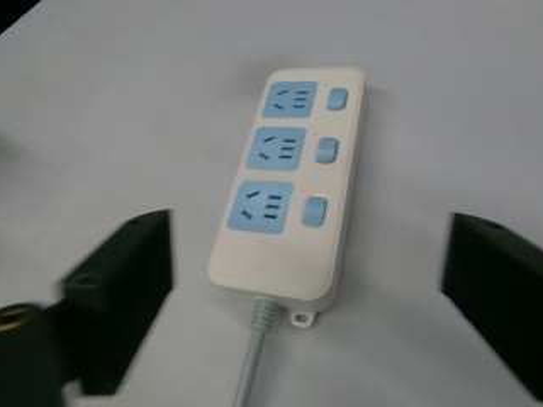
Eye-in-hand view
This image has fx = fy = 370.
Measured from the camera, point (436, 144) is 24.1 cm away.
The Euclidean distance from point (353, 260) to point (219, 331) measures 8.9 cm.
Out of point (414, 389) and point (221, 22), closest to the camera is point (414, 389).
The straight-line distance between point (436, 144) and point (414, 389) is 14.8 cm.
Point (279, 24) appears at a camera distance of 34.2 cm.
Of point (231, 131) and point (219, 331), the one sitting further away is point (231, 131).
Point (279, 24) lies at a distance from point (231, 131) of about 12.6 cm.
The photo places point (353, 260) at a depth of 21.7 cm.
